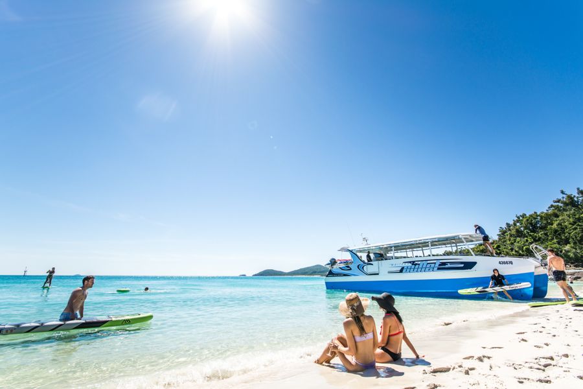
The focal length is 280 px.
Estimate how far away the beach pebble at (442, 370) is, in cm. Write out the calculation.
Edges: (430, 371), (451, 369)
True span ~ 29.3 cm
Span in the image = sqrt((451 - 430)**2 + (371 - 369)**2) = 21 px
Distance from the camera = focal length * true span / span in the image = 280 * 29.3 / 21 = 390.7 cm
